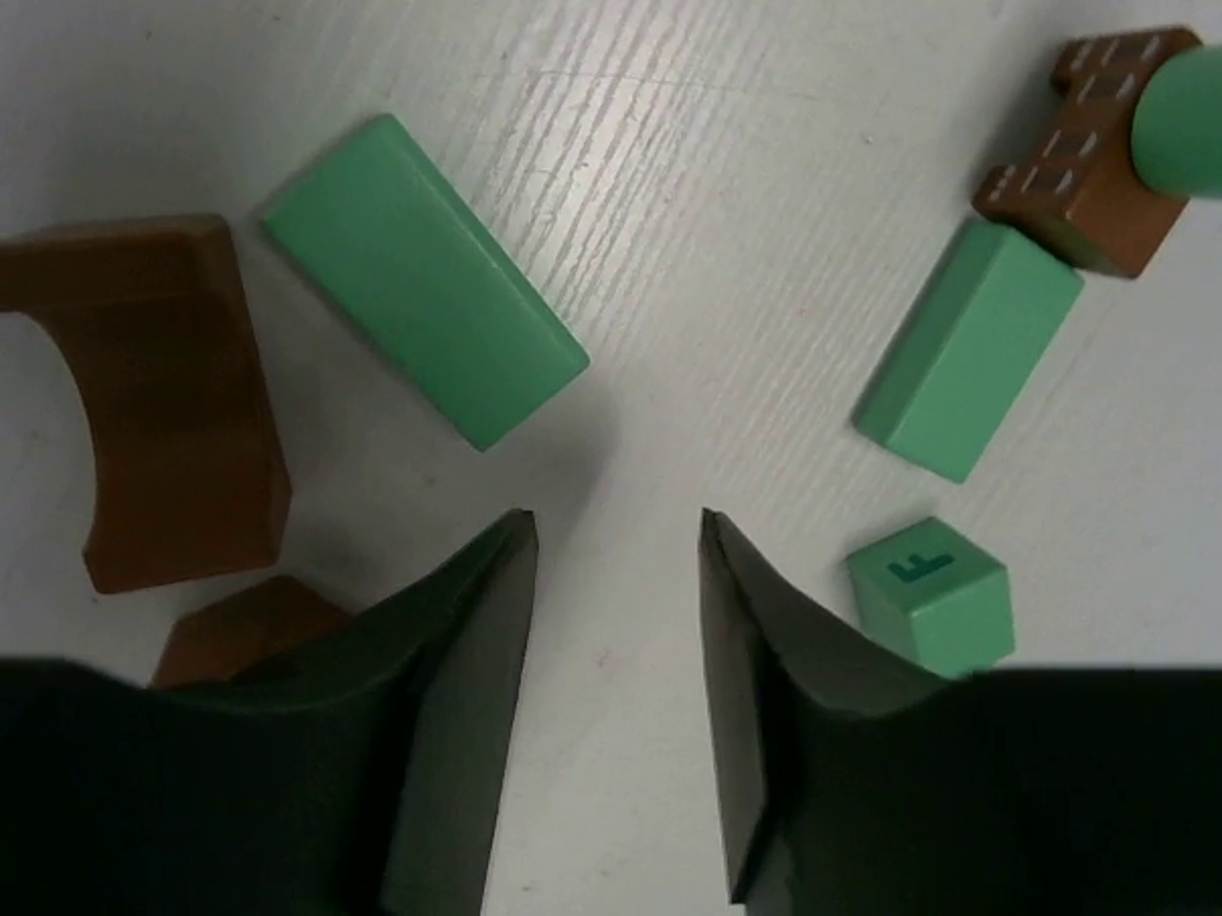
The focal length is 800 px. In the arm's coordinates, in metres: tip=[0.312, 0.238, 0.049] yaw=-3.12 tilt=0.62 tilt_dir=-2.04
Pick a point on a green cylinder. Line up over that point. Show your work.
Green cylinder: at (1212, 134)
Where the gripper would land: (569, 459)
Offset right in the picture ≈ 0.114 m
Offset up in the picture ≈ 0.072 m
Picture right, in the arm's axes = (cos(yaw), sin(yaw)) = (cos(-3.12), sin(-3.12)) = (-1.000, -0.022)
Picture up, in the arm's axes = (-sin(yaw), cos(yaw)) = (0.022, -1.000)
Move = offset right * picture right + offset up * picture up = 0.114 * (-1.000, -0.022) + 0.072 * (0.022, -1.000) = (-0.112, -0.075) m
Goal = tip + move = (0.312, 0.238) + (-0.112, -0.075) = (0.200, 0.163) m
Distance to move = sqrt((-0.112)^2 + (-0.075)^2) = 0.135 m
Already lined up (within 0.02 m)? 0.135 >= 0.02, so no
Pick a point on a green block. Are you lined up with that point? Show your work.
Green block: at (375, 225)
Where the gripper would land: (569, 459)
Offset right in the picture ≈ -0.037 m
Offset up in the picture ≈ 0.055 m
Picture right, in the arm's axes = (cos(yaw), sin(yaw)) = (cos(-3.12), sin(-3.12)) = (-1.000, -0.022)
Picture up, in the arm's axes = (-sin(yaw), cos(yaw)) = (0.022, -1.000)
Move = offset right * picture right + offset up * picture up = -0.037 * (-1.000, -0.022) + 0.055 * (0.022, -1.000) = (0.038, -0.054) m
Goal = tip + move = (0.312, 0.238) + (0.038, -0.054) = (0.350, 0.184) m
Distance to move = sqrt(0.038^2 + (-0.054)^2) = 0.066 m
Lined up (within 0.02 m)? 0.066 >= 0.02, so no
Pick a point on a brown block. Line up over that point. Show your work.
Brown block: at (136, 298)
Where the gripper would land: (569, 459)
Offset right in the picture ≈ -0.073 m
Offset up in the picture ≈ 0.046 m
Picture right, in the arm's axes = (cos(yaw), sin(yaw)) = (cos(-3.12), sin(-3.12)) = (-1.000, -0.022)
Picture up, in the arm's axes = (-sin(yaw), cos(yaw)) = (0.022, -1.000)
Move = offset right * picture right + offset up * picture up = -0.073 * (-1.000, -0.022) + 0.046 * (0.022, -1.000) = (0.074, -0.044) m
Goal = tip + move = (0.312, 0.238) + (0.074, -0.044) = (0.386, 0.194) m
Distance to move = sqrt(0.074^2 + (-0.044)^2) = 0.086 m
Already lined up (within 0.02 m)? 0.086 >= 0.02, so no
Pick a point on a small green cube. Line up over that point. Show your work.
Small green cube: at (935, 602)
Where the gripper would land: (569, 459)
Offset right in the picture ≈ 0.084 m
Offset up in the picture ≈ -0.036 m
Picture right, in the arm's axes = (cos(yaw), sin(yaw)) = (cos(-3.12), sin(-3.12)) = (-1.000, -0.022)
Picture up, in the arm's axes = (-sin(yaw), cos(yaw)) = (0.022, -1.000)
Move = offset right * picture right + offset up * picture up = 0.084 * (-1.000, -0.022) + (-0.036) * (0.022, -1.000) = (-0.085, 0.034) m
Goal = tip + move = (0.312, 0.238) + (-0.085, 0.034) = (0.227, 0.272) m
Distance to move = sqrt((-0.085)^2 + 0.034^2) = 0.092 m
Already lined up (within 0.02 m)? 0.092 >= 0.02, so no
